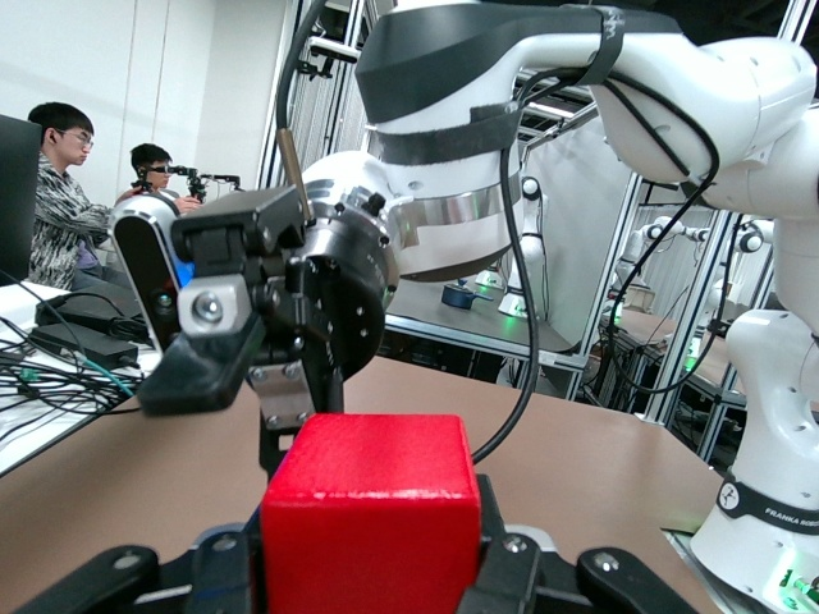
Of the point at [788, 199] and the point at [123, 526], the point at [123, 526] is lower.
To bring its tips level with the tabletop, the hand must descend 12.6 inches.
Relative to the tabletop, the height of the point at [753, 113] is 21.6 inches.
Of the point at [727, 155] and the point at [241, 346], the point at [727, 155] is higher.
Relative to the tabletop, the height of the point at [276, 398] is 11.8 inches.
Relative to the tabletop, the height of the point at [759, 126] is 21.4 inches.
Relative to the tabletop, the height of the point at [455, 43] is 20.4 inches.
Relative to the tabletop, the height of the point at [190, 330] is 13.7 inches.
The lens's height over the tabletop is 16.3 inches.
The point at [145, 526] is 0.0 inches above the tabletop.
